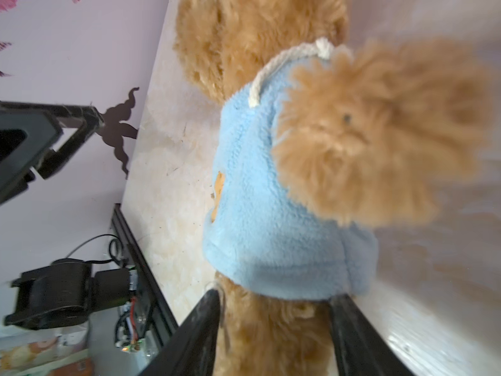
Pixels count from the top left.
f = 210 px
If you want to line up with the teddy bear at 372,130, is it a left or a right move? right
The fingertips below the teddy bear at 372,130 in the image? yes
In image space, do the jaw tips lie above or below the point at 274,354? above
